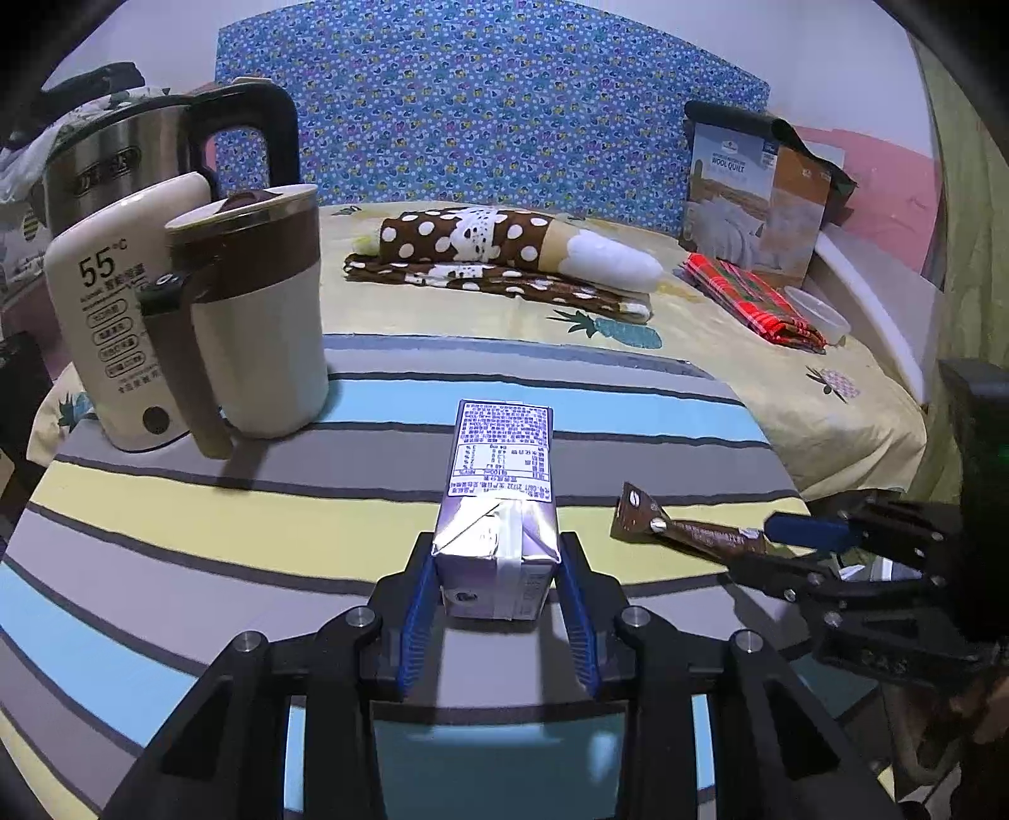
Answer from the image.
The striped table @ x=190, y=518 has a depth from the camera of 15.3 cm.
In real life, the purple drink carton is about 8.2 cm long.
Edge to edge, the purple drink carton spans 3.5 cm.
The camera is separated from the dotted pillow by 54.8 cm.
